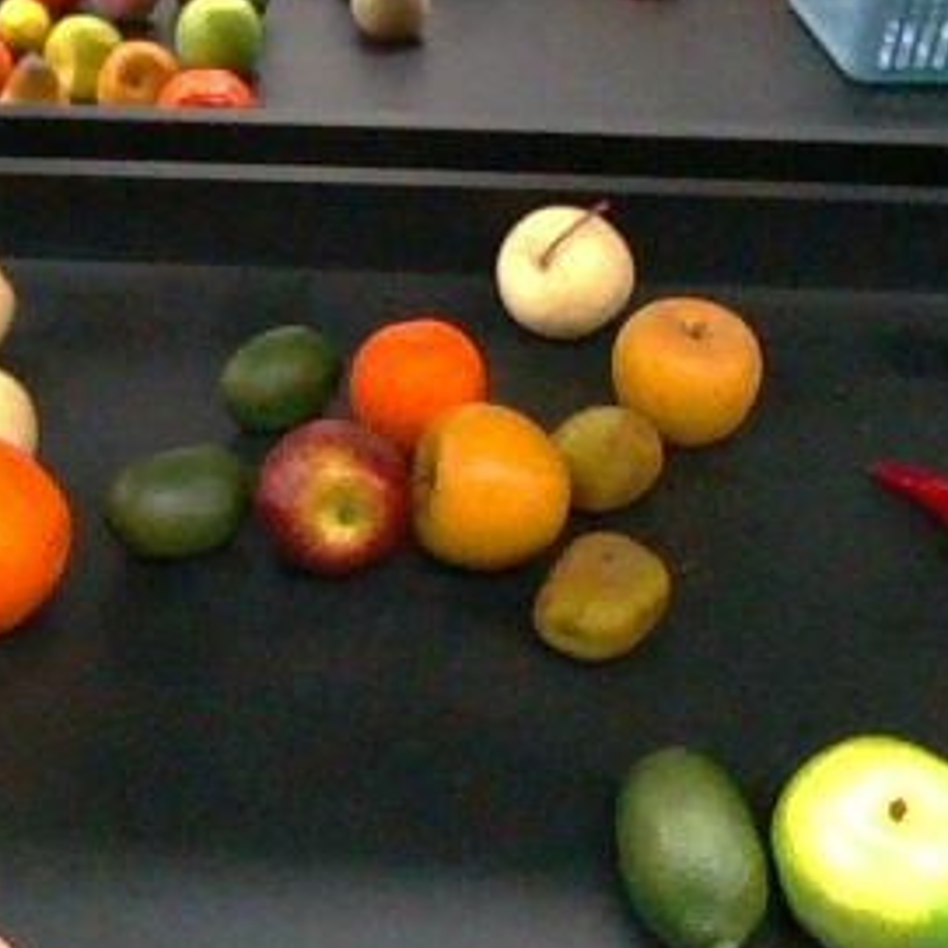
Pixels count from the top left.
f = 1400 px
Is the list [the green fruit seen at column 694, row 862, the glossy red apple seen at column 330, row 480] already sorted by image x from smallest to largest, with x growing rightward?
No
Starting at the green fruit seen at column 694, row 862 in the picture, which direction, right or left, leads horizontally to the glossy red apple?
Left
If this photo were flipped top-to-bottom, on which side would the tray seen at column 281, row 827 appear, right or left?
Left
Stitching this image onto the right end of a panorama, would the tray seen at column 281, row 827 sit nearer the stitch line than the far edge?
Yes
